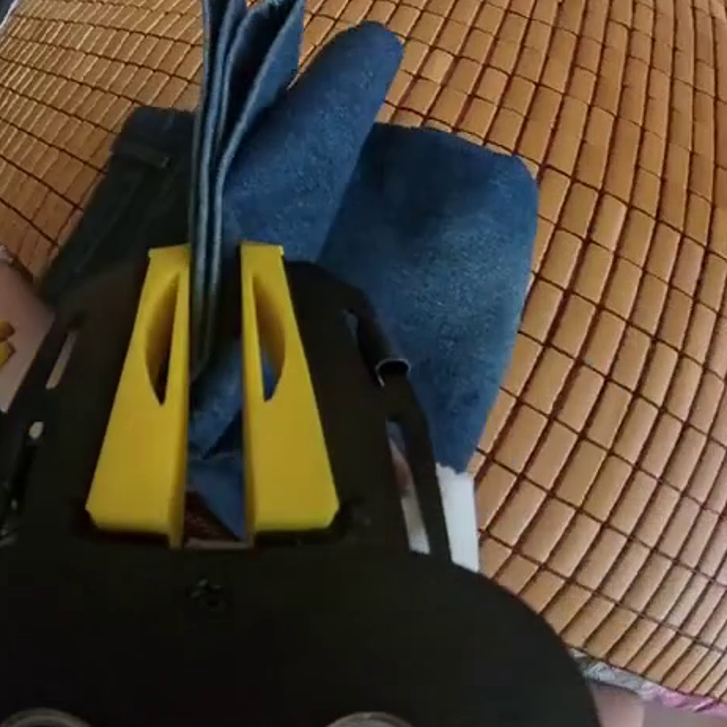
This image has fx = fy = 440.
Prompt: Which is closest to the camera between the spot at (x=132, y=419) and the spot at (x=509, y=452)?
Response: spot at (x=132, y=419)

Prompt: Which is closest to the camera between the spot at (x=82, y=452) and the spot at (x=411, y=43)?
Response: spot at (x=82, y=452)

Prompt: Which is closest to the camera between the spot at (x=54, y=469) and the spot at (x=507, y=576)?
Response: spot at (x=54, y=469)

Prompt: Say the depth of the spot at (x=68, y=68). Answer in cm. Digits only.
Response: 36

Prompt: Find the distance between the spot at (x=82, y=452) and the spot at (x=509, y=452). Answer in cm. Digits only.
Response: 28

Prompt: What's the as-the-crow-flies distance from the spot at (x=68, y=68) to the spot at (x=132, y=419)? Answer in cm. Digits only.
Response: 55

